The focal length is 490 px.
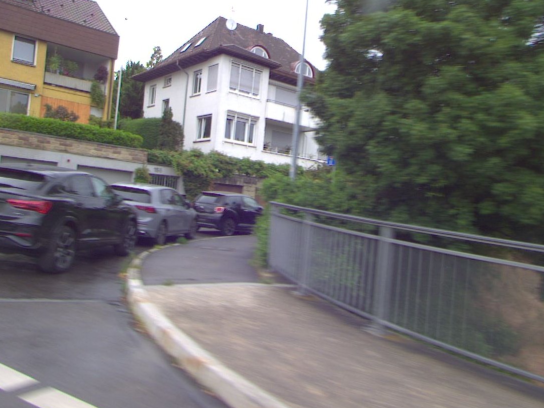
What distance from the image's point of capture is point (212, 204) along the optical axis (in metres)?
16.6

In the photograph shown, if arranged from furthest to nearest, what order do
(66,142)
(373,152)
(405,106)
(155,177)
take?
(155,177), (66,142), (405,106), (373,152)

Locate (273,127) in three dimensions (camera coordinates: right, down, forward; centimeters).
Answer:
(6, -575, 3873)

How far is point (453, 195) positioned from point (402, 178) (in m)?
1.26

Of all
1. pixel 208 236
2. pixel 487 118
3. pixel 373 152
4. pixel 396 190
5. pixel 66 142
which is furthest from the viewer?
pixel 66 142

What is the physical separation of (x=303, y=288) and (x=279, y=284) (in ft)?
2.60

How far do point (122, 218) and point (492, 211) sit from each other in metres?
6.69

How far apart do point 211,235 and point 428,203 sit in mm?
8360

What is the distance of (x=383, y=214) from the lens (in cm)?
1015

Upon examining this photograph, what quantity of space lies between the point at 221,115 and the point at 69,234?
87.1ft

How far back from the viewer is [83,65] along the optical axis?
3009 centimetres

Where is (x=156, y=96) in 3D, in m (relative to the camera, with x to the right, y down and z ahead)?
(-9.68, -8.64, 40.68)

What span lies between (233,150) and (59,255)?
88.7 feet

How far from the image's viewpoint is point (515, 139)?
7919mm

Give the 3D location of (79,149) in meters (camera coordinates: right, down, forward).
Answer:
(-8.74, -2.39, 21.92)

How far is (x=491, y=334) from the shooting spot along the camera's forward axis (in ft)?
39.8

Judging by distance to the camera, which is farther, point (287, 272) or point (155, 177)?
point (155, 177)

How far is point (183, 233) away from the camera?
45.2 feet

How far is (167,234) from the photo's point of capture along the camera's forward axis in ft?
40.9

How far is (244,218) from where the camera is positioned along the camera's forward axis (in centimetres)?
1757

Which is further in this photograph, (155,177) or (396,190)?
(155,177)

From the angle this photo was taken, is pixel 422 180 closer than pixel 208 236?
Yes

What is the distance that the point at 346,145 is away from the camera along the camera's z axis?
9506mm
